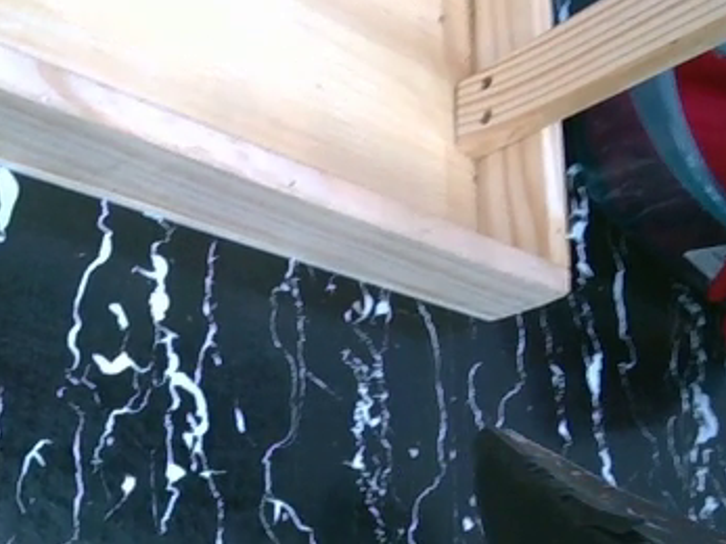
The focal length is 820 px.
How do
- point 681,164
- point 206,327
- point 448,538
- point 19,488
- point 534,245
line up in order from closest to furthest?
point 19,488, point 206,327, point 448,538, point 534,245, point 681,164

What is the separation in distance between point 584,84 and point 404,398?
0.179 m

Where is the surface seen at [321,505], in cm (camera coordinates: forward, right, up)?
(36.0, -1.9, -10.5)

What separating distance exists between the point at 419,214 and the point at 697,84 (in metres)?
0.306

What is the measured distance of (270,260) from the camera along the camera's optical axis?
38.1cm

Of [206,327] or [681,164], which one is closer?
[206,327]

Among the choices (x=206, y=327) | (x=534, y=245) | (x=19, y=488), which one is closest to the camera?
(x=19, y=488)

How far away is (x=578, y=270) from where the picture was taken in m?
0.546

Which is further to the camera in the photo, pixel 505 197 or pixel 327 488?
pixel 505 197

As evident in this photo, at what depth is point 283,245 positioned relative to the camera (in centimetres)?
37.6

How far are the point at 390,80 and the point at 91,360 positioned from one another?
9.59 inches

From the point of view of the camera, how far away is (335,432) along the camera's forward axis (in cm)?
37.7

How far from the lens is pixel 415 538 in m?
0.391

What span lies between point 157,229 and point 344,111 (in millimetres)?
135

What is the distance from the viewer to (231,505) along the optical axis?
329 mm

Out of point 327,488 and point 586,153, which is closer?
point 327,488

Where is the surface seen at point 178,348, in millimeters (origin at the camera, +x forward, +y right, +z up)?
(335, -77, -32)

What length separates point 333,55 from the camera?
44.2 centimetres

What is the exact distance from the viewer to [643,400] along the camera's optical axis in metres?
0.552

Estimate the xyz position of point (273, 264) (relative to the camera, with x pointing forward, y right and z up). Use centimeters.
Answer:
(38.2, -4.3, 0.3)

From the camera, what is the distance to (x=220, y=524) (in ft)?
1.060

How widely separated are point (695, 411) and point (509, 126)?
26.2cm

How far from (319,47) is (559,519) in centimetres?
36.2
